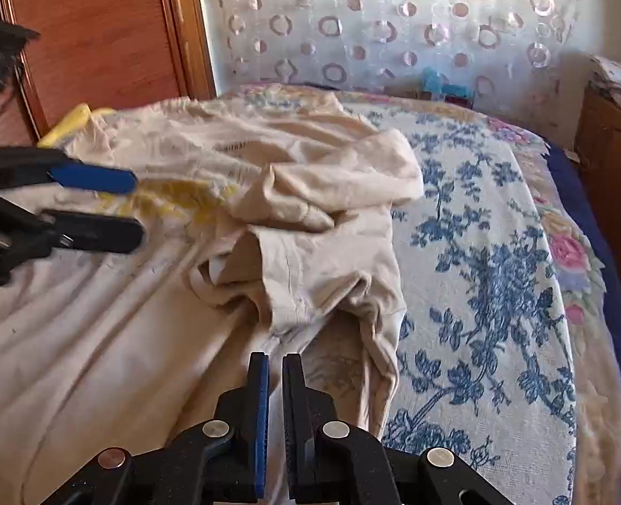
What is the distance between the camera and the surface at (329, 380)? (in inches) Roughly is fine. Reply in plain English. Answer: Depth: 6 inches.
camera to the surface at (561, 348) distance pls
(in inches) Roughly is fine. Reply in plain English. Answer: About 7 inches from the camera.
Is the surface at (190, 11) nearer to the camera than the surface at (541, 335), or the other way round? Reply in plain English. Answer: It looks like the surface at (541, 335) is nearer.
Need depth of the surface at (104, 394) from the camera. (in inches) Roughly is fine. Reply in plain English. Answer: Around 5 inches.
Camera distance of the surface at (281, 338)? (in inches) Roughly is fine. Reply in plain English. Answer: 6 inches, roughly.
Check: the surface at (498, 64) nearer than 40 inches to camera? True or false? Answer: false
